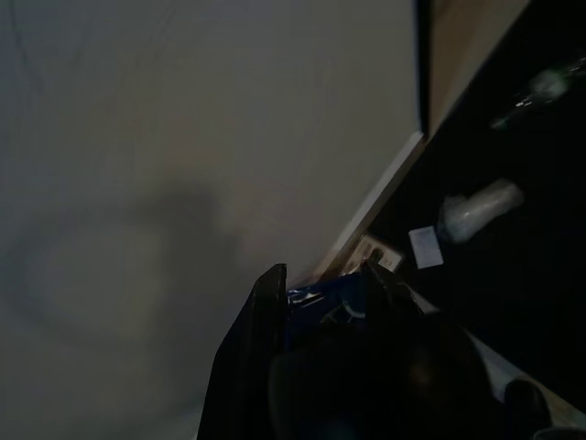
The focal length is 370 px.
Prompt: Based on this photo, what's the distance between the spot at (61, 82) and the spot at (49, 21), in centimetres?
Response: 2.9 centimetres

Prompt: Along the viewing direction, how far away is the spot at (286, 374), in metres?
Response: 0.085 metres

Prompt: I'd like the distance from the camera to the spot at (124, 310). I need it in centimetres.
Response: 33.9 centimetres

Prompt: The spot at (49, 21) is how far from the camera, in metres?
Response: 0.172 metres

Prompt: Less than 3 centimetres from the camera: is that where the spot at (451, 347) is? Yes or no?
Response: no

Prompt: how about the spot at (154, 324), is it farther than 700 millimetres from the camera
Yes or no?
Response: no

